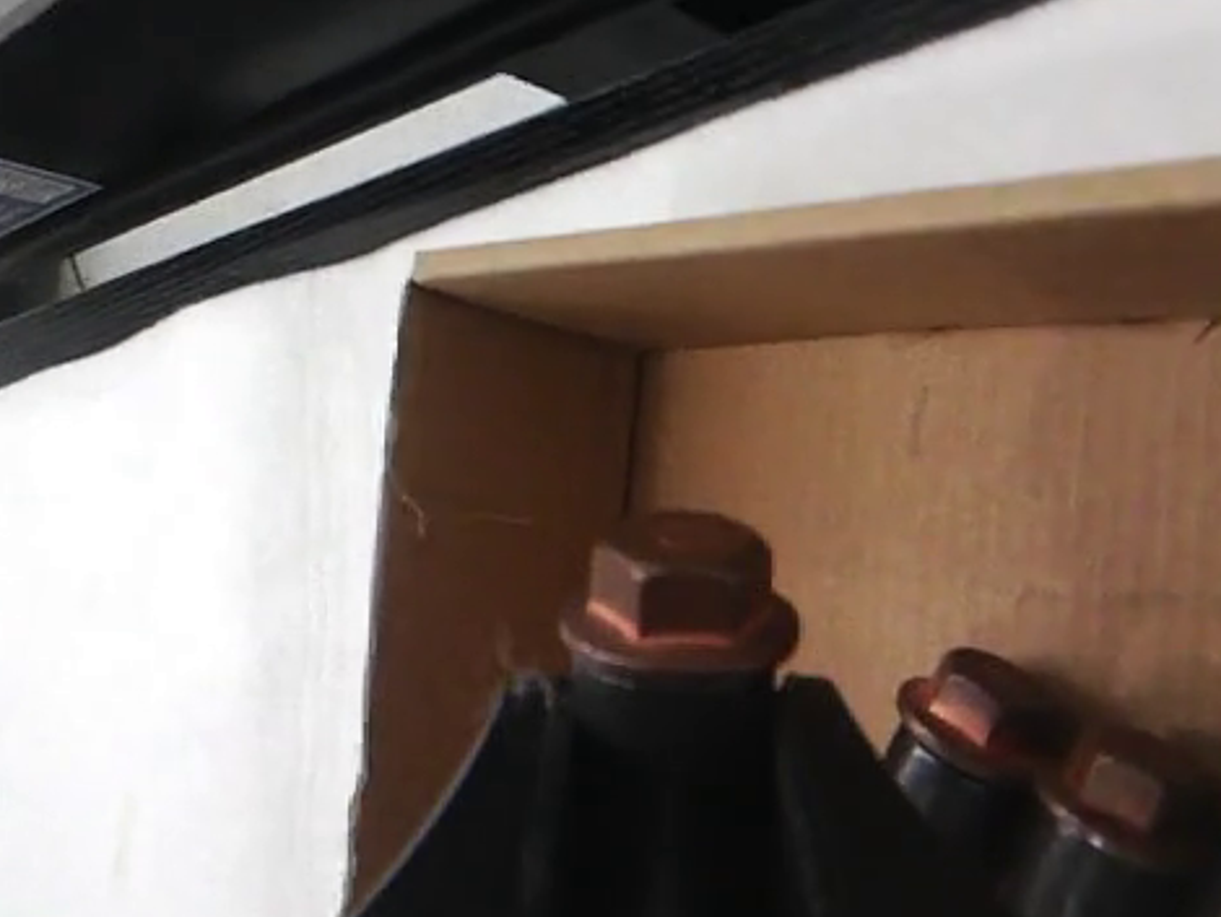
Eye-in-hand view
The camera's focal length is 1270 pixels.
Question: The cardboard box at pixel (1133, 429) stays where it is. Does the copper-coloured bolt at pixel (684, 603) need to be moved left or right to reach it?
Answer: Right.

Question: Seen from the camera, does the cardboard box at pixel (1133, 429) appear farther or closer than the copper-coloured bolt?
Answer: Farther.

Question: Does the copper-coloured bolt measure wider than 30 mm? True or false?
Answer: False.

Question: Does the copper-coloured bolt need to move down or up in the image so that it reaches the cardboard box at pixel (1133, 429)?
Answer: Up.

